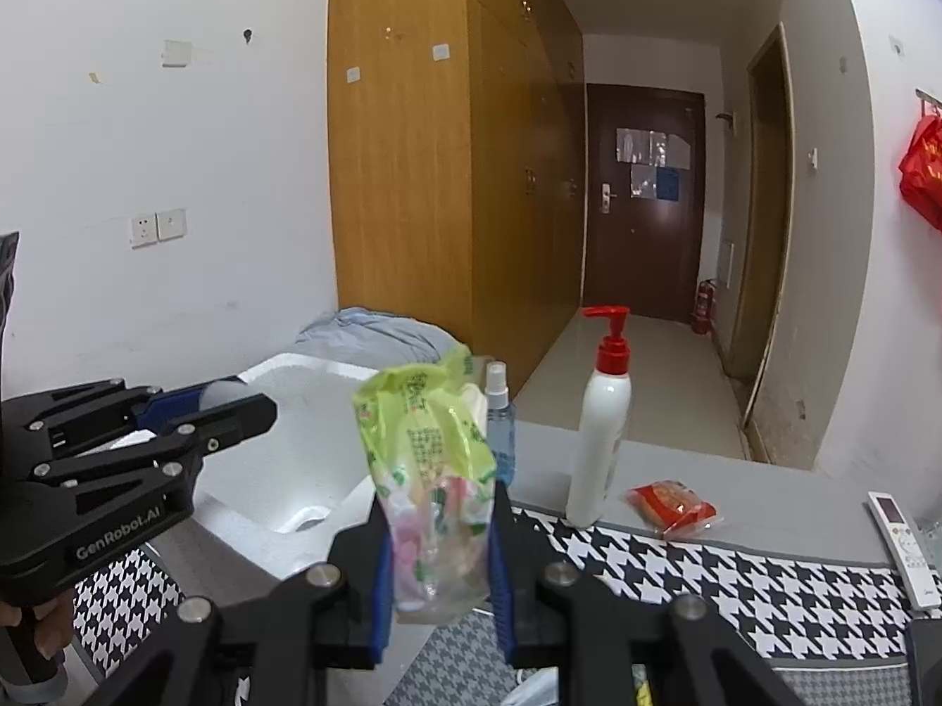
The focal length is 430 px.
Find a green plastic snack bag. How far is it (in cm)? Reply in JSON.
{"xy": [429, 456], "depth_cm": 11.2}
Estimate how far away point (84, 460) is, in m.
0.112
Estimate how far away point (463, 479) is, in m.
0.107
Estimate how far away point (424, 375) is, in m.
0.129
